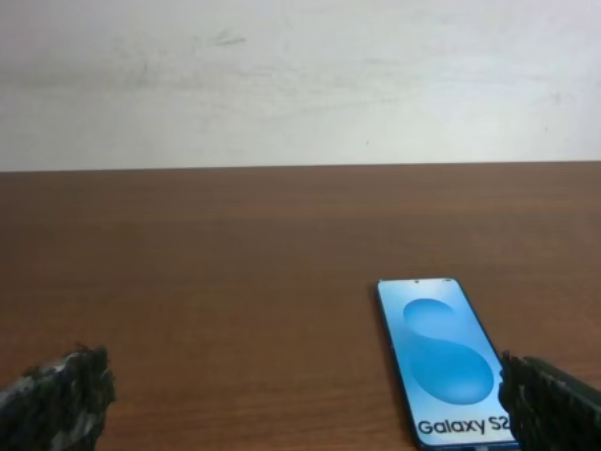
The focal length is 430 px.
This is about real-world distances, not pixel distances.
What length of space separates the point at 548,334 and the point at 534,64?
1.296 feet

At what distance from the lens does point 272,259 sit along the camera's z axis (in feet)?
1.40

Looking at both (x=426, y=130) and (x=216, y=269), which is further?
(x=426, y=130)

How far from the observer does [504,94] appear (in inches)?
22.87

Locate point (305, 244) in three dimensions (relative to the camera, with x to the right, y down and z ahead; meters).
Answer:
(0.006, 0.020, 0.451)

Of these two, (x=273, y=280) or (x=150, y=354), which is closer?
(x=150, y=354)

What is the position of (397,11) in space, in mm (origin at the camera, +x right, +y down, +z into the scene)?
(120, -264, 523)

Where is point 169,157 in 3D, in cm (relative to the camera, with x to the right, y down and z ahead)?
(-18.4, -9.6, 61.0)

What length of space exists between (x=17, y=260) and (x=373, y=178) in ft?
1.38

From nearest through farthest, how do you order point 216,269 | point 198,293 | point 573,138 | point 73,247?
point 198,293 → point 216,269 → point 73,247 → point 573,138

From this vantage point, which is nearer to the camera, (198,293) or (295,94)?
(198,293)

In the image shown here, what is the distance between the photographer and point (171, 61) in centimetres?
54.5

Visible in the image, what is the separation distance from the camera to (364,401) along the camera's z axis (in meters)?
0.29

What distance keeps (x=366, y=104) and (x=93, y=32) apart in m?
0.35

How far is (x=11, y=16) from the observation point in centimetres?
51.3

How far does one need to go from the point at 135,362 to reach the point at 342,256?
8.25 inches

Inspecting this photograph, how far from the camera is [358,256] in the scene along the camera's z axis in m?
0.43

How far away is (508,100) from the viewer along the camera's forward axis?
0.59 meters

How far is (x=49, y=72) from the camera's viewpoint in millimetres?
546

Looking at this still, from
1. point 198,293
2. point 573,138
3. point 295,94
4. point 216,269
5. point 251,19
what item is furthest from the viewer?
point 573,138

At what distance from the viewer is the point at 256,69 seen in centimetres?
55.4

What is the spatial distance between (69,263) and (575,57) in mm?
661

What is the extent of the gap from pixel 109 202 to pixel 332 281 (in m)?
0.31
